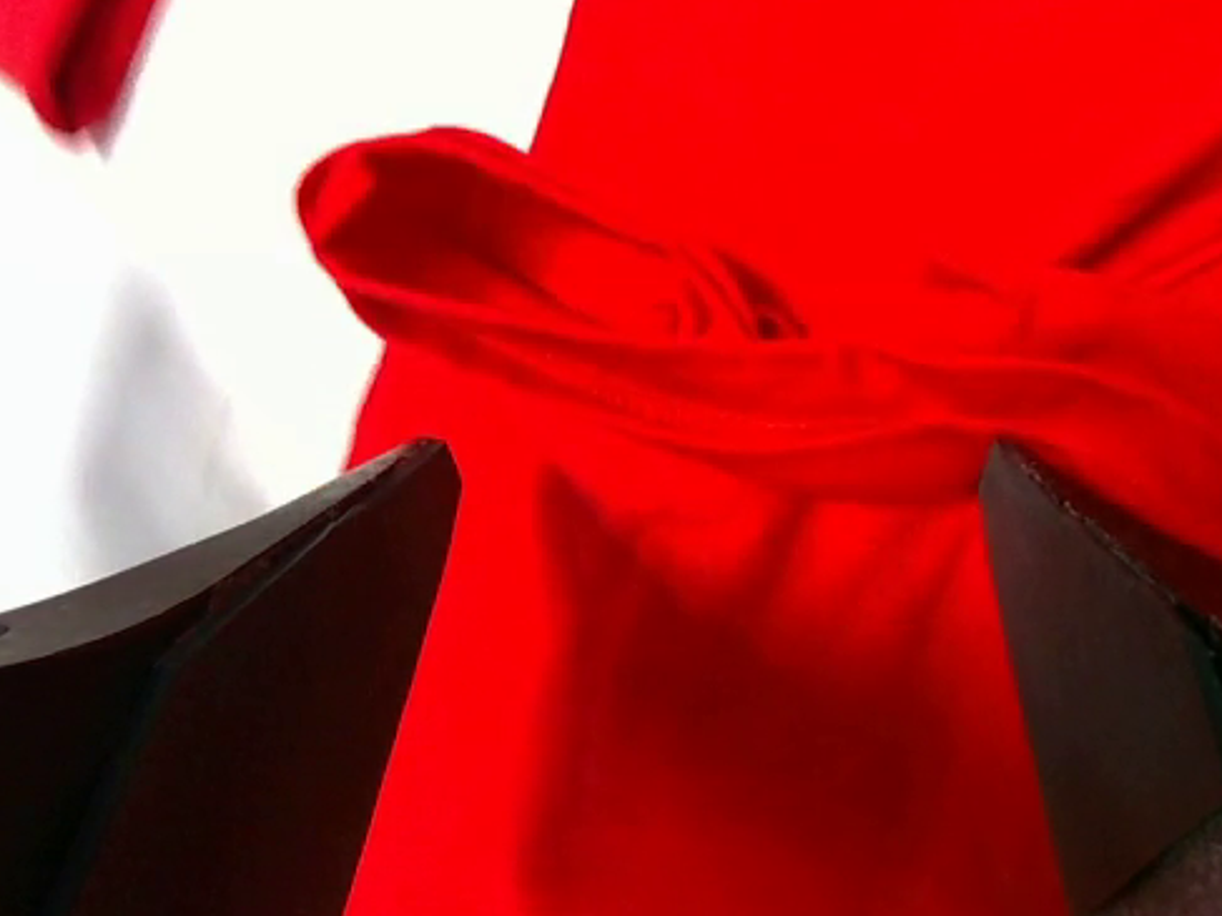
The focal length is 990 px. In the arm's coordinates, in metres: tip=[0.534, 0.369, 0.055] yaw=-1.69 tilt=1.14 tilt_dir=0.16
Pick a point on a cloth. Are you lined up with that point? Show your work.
Cloth: at (708, 332)
Spot straight below the gripper: (739, 470)
Error right in the picture ≈ -0.005 m
Error up in the picture ≈ 0.022 m
Picture right, in the arm's axes = (cos(yaw), sin(yaw)) = (cos(-1.69), sin(-1.69)) = (-0.119, -0.993)
Picture up, in the arm's axes = (-sin(yaw), cos(yaw)) = (0.993, -0.119)
Move = error right · picture right + error up · picture up = -0.005 · (-0.119, -0.993) + 0.022 · (0.993, -0.119) = (0.022, 0.002) m
Goal = tip + move = (0.534, 0.369) + (0.022, 0.002) = (0.556, 0.371) m
Distance to move = √(0.022² + 0.002²) = 0.022 m
Lined up (within 0.02 m)? 0.022 ≥ 0.02, so no
